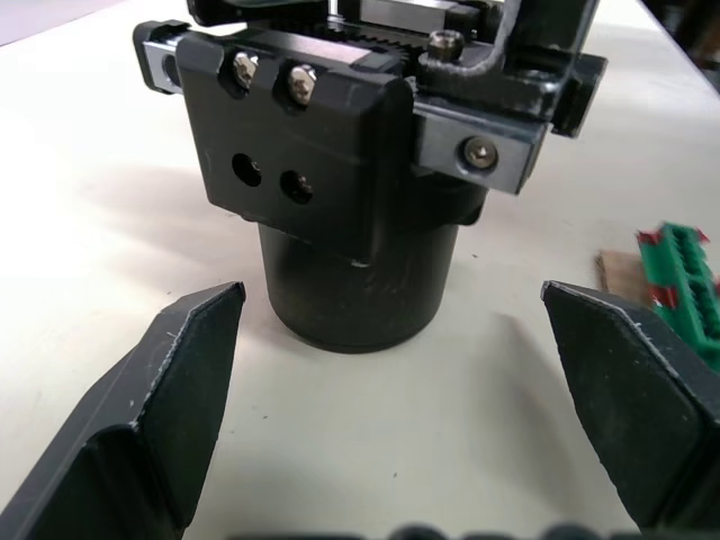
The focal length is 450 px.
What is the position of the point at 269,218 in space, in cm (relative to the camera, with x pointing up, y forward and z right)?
(0.8, 7.7, -1.5)

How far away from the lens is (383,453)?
90 mm

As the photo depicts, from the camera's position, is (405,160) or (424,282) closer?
(405,160)

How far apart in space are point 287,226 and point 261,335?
0.044 meters

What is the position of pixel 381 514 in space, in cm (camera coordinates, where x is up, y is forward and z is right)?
(-4.5, 8.1, 0.4)

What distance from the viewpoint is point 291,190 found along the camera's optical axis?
7.3cm

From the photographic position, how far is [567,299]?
88 mm

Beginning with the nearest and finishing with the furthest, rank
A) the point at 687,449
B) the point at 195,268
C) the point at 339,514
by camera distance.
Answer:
the point at 687,449 → the point at 339,514 → the point at 195,268

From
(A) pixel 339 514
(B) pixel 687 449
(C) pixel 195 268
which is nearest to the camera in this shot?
(B) pixel 687 449

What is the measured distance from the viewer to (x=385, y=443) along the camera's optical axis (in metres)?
0.091

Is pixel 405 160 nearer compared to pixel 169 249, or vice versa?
pixel 405 160

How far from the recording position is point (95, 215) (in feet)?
0.463

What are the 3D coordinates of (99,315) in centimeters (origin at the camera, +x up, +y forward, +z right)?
(-1.2, 11.2, -6.6)

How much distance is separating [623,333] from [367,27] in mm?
72

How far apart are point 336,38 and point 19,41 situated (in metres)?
0.283

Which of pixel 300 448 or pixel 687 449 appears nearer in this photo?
pixel 687 449

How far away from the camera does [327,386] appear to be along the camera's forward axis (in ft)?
0.331

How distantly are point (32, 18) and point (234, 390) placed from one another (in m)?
0.330

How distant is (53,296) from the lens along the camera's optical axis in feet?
0.381

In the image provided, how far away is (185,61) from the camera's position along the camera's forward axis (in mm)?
67

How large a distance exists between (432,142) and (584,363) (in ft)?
0.167

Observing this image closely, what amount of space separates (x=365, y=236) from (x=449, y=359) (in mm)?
50

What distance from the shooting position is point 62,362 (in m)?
0.102
